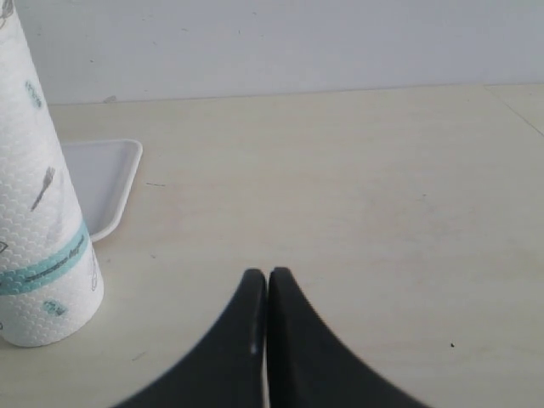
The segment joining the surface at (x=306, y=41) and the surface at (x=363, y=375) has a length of 24.6 in.
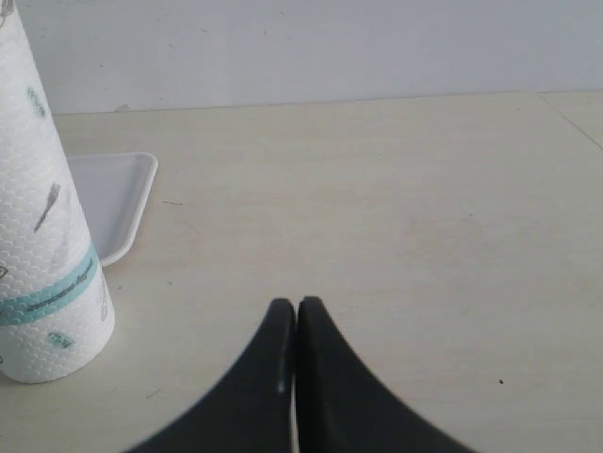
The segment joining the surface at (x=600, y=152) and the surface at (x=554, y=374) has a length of 13.5 in.
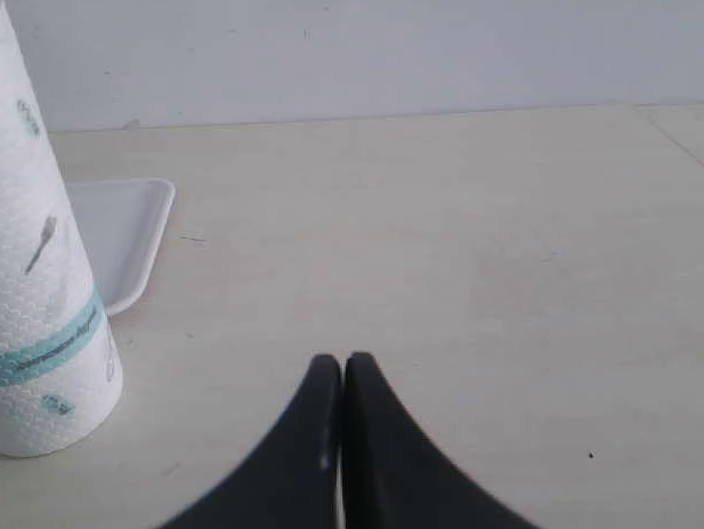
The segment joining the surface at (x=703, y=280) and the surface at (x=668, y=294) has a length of 1.4 in.
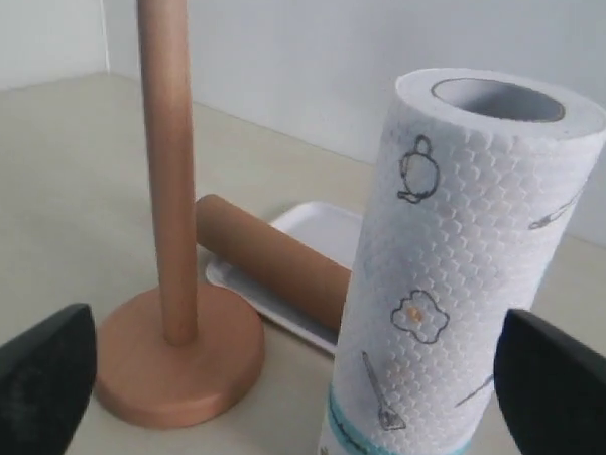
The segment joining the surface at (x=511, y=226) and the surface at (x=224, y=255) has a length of 12.6 in.
